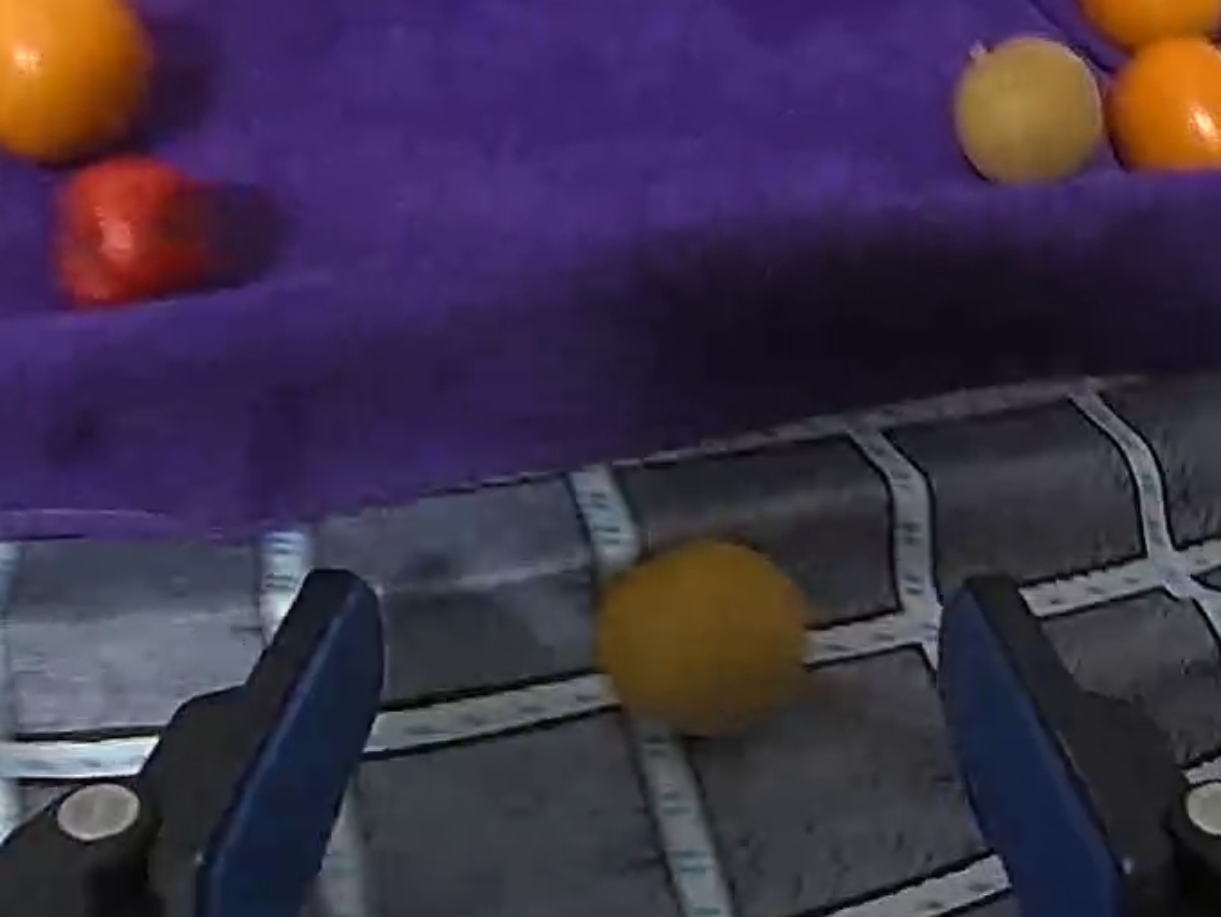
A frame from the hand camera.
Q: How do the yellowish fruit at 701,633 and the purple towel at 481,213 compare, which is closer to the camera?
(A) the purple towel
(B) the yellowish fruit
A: (B) the yellowish fruit
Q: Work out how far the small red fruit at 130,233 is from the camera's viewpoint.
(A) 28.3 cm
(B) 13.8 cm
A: (B) 13.8 cm
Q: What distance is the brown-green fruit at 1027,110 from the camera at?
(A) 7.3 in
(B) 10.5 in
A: (A) 7.3 in
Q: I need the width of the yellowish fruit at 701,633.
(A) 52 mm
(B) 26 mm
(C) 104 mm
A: (B) 26 mm
